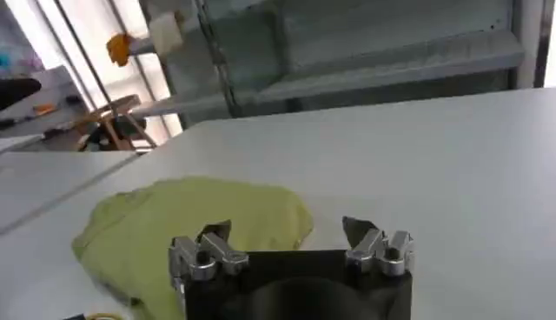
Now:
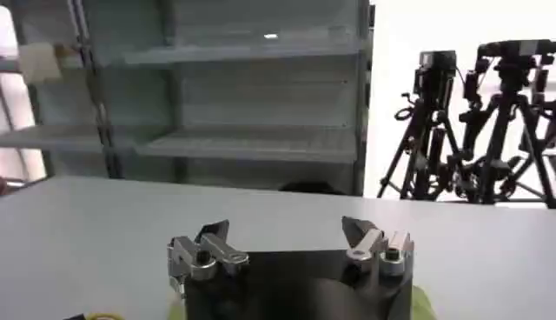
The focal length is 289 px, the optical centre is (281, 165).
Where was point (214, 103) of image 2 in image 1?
[322, 37]
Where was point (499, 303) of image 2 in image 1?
out of view
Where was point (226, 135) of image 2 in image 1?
[340, 68]
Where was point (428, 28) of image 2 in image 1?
out of view
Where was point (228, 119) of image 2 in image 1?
[340, 52]
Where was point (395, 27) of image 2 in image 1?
out of view
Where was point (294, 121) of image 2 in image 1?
[419, 37]
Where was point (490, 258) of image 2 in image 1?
out of view
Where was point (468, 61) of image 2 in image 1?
out of view
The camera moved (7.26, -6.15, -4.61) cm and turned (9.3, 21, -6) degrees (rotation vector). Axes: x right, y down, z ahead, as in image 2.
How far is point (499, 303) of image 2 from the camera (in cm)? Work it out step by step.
In image 1: out of view, so can't triangulate
Depth by eye ≈ 30.5 cm
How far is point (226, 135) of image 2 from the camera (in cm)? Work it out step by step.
In image 1: (340, 68)
Lens distortion: small
Corrected for the turn = (340, 68) rotated by (-9.3, -21, 6) degrees = (240, 120)
Disparity in y = 120 - 135 = -15 px
Pixels from centre = 120 - 165 = -45 px
Depth = (focal length · move down - pixels from centre · move ahead) / disparity = (289 · (-6.15) - (-45) · (-4.61)) / (-15) = (-1777.35 - 207.45) / (-15) = -1984.8 / (-15) = 132.3 cm
